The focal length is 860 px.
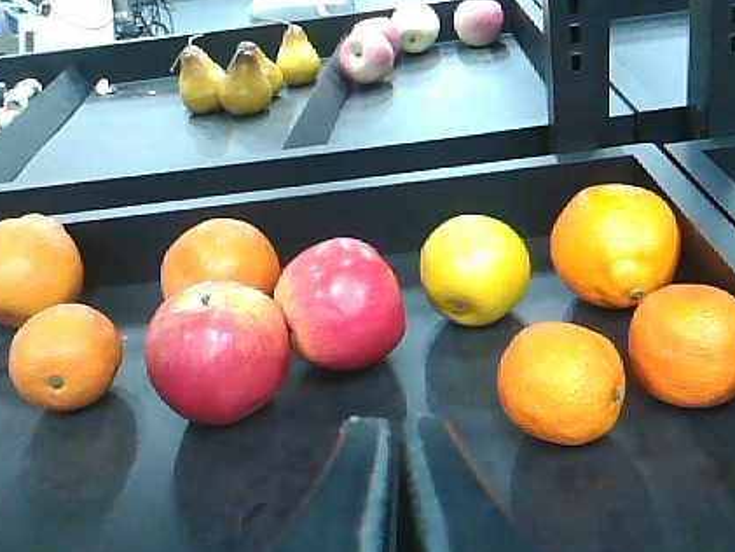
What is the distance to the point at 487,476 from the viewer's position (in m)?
0.510

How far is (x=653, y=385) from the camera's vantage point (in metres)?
0.527

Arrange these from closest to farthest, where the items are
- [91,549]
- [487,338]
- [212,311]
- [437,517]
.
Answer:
1. [437,517]
2. [91,549]
3. [212,311]
4. [487,338]

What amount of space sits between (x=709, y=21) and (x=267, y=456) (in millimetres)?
524

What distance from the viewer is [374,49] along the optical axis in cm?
130.9

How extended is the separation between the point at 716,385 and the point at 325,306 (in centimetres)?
24.9

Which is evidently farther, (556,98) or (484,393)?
(556,98)

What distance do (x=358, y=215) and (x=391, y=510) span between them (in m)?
0.691

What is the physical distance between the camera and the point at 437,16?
150.9cm

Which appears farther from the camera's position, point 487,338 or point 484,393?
point 487,338

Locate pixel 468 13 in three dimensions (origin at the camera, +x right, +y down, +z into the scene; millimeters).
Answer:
(169, -439, 1448)

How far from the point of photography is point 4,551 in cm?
51.5

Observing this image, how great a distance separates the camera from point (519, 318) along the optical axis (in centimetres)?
66.9

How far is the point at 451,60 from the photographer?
1.431 meters

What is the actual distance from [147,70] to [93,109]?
16.0 centimetres

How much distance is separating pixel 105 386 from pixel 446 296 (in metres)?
0.256

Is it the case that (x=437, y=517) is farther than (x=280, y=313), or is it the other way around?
(x=280, y=313)

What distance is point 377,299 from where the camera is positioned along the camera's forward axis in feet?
1.942

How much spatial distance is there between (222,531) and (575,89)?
493 millimetres

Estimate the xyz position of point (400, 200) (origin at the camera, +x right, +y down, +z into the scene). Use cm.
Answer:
(3.0, -6.8, 78.4)

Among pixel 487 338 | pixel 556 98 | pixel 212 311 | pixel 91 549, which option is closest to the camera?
pixel 91 549

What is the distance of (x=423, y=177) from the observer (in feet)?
2.570

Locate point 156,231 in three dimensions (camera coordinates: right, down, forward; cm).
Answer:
(-19.1, -4.0, 79.3)
